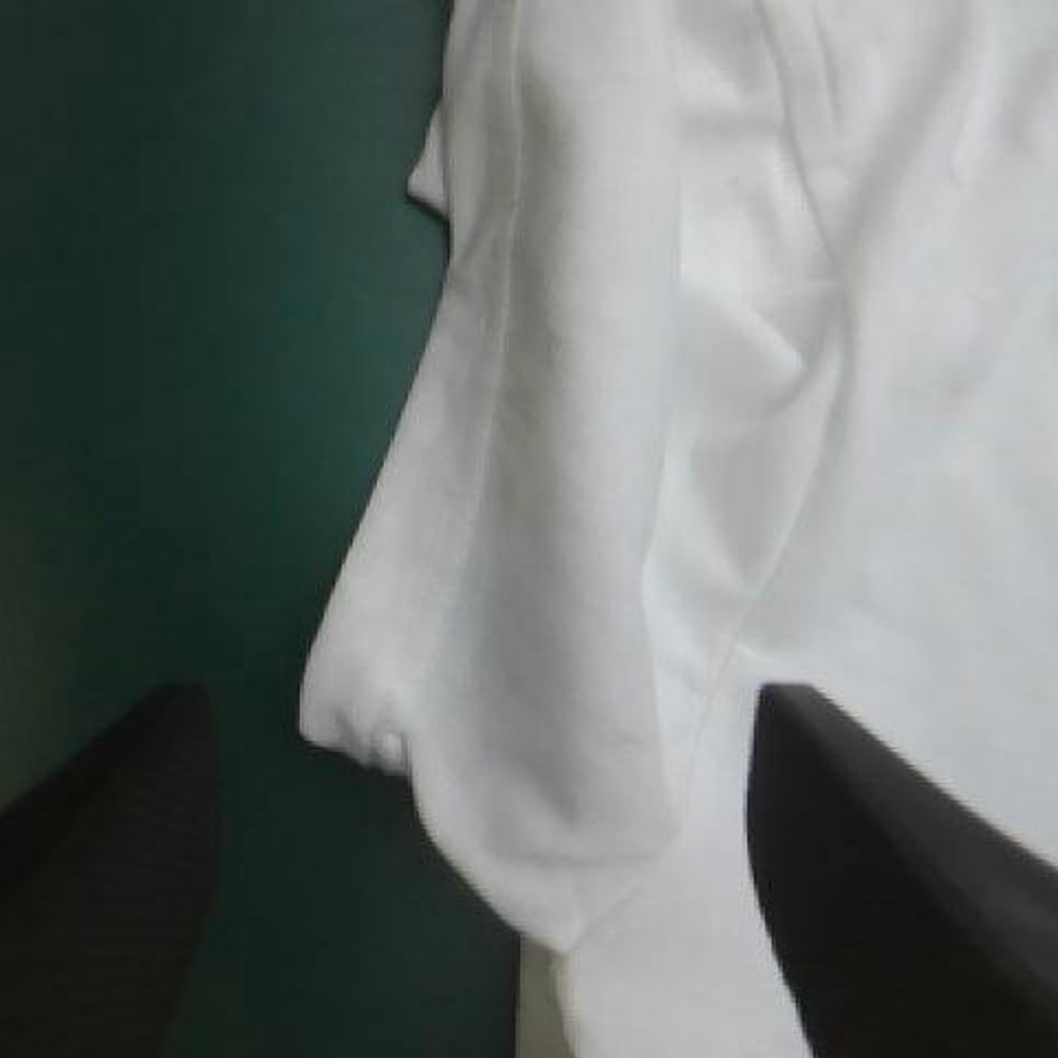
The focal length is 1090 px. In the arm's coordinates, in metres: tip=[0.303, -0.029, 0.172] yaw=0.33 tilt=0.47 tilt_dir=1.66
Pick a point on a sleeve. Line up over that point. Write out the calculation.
Sleeve: pixel (479, 666)
Spot straight below the gripper: (437, 687)
Offset right in the picture ~ 0.008 m
Offset up in the picture ~ 0.004 m
Picture right, in the arm's axes = (cos(yaw), sin(yaw)) = (cos(0.33), sin(0.33)) = (0.946, 0.324)
Picture up, in the arm's axes = (-sin(yaw), cos(yaw)) = (-0.324, 0.946)
Move = offset right * picture right + offset up * picture up = 0.008 * (0.946, 0.324) + 0.004 * (-0.324, 0.946) = (0.006, 0.006) m
Goal = tip + move = (0.303, -0.029) + (0.006, 0.006) = (0.309, -0.023) m
Length of the move = sqrt(0.006**2 + 0.006**2) = 0.008 m
Already lined up (within 0.02 m)? 0.008 < 0.02, so yes
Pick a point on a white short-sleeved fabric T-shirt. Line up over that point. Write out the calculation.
White short-sleeved fabric T-shirt: pixel (807, 380)
Spot straight below the gripper: (437, 687)
Offset right in the picture ~ 0.076 m
Offset up in the picture ~ 0.058 m
Picture right, in the arm's axes = (cos(yaw), sin(yaw)) = (cos(0.33), sin(0.33)) = (0.946, 0.324)
Picture up, in the arm's axes = (-sin(yaw), cos(yaw)) = (-0.324, 0.946)
Move = offset right * picture right + offset up * picture up = 0.076 * (0.946, 0.324) + 0.058 * (-0.324, 0.946) = (0.053, 0.079) m
Goal = tip + move = (0.303, -0.029) + (0.053, 0.079) = (0.356, 0.050) m
Length of the move = sqrt(0.053**2 + 0.079**2) = 0.095 m
Already lined up (within 0.02 m)? 0.095 >= 0.02, so no
